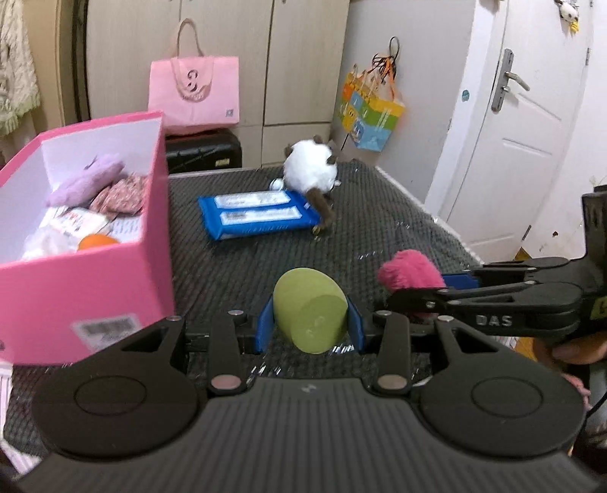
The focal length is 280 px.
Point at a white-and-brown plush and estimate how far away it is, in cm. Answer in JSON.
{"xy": [311, 175], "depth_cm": 35.9}
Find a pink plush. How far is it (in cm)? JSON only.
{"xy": [410, 275], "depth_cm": 20.9}
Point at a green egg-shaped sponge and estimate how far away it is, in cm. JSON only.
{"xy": [309, 309], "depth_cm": 12.4}
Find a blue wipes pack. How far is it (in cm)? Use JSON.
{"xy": [258, 218], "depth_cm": 30.9}
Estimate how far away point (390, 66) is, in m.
0.808
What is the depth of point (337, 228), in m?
0.342
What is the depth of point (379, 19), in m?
0.838
